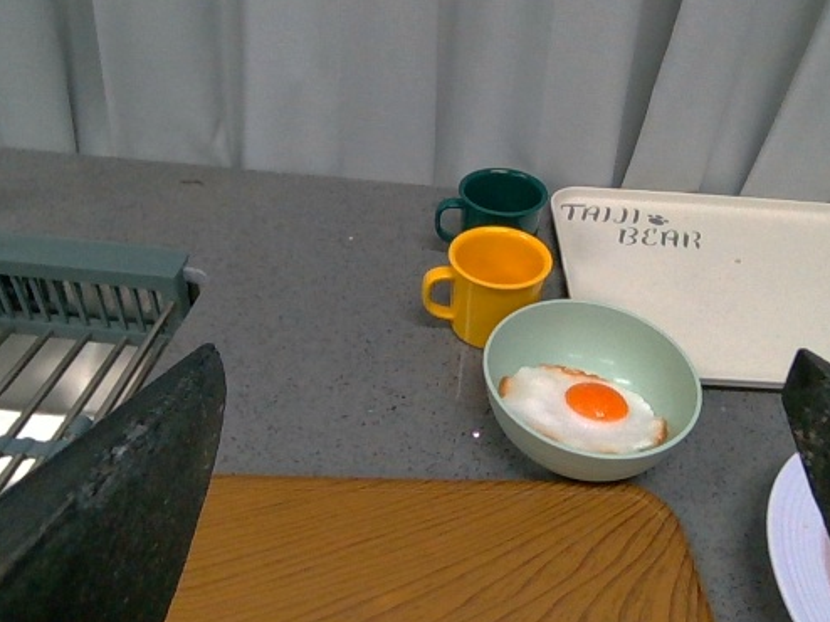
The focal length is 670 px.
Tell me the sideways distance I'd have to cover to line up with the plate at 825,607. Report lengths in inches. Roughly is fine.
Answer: 7 inches to the right
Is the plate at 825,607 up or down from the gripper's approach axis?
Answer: down
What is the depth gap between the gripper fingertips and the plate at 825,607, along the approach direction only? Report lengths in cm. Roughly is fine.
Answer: 11 centimeters
